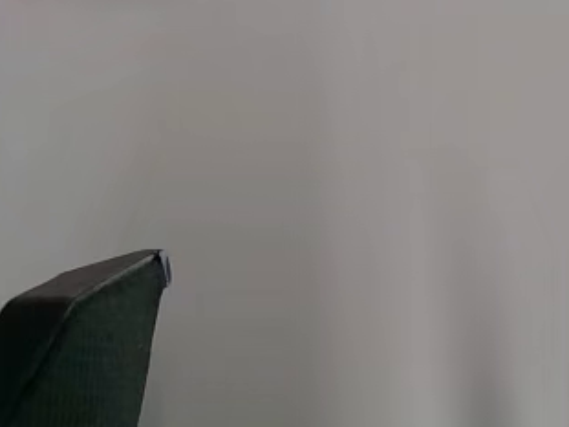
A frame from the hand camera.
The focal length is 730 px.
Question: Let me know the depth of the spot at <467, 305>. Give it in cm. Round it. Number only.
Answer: 17

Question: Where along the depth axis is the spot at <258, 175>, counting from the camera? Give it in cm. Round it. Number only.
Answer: 19

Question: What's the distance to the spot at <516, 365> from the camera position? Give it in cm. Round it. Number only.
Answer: 16

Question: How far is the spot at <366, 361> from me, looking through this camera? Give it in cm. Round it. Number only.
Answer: 17

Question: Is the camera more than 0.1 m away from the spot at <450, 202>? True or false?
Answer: true

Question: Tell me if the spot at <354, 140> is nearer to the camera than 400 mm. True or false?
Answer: true

